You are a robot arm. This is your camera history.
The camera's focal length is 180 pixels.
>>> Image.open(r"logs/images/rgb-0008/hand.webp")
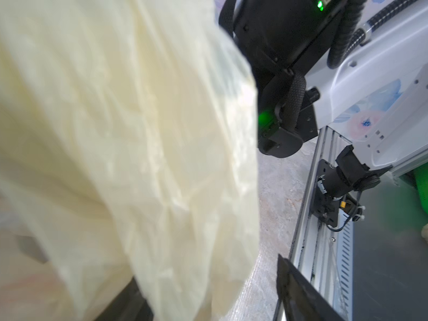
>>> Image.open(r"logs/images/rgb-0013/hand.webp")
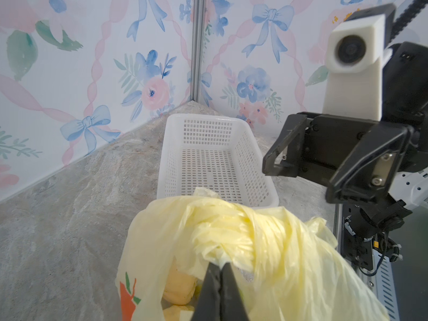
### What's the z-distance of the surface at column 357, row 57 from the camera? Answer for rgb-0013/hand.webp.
Estimated at 14.0 centimetres.

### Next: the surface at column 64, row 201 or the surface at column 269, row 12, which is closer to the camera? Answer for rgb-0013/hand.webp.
I'd say the surface at column 64, row 201.

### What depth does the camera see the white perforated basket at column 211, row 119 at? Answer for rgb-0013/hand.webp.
About 59.8 centimetres.

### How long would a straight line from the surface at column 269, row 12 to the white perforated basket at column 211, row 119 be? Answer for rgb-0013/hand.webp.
Approximately 37.7 centimetres.

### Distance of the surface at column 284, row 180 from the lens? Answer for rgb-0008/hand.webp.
Looks like 44.4 centimetres.

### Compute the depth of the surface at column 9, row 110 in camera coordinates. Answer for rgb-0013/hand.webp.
About 39.0 centimetres.

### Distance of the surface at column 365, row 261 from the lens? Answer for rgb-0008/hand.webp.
I'd estimate 38.3 centimetres.

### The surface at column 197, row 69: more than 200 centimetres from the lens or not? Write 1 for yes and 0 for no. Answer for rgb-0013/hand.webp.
0

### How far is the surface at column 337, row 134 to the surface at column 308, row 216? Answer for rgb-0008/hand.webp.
Looks like 38.5 centimetres.

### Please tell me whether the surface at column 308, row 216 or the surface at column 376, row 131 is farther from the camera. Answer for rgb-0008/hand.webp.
The surface at column 308, row 216 is further away.

